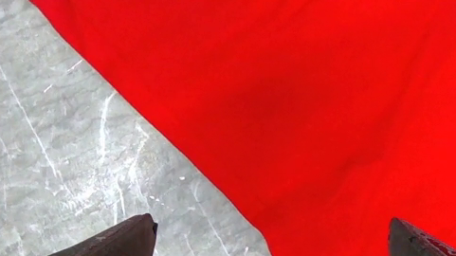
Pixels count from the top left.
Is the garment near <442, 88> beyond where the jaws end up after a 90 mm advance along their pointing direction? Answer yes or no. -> yes
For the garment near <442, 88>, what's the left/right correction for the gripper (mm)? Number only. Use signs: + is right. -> +135
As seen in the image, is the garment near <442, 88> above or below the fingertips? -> above
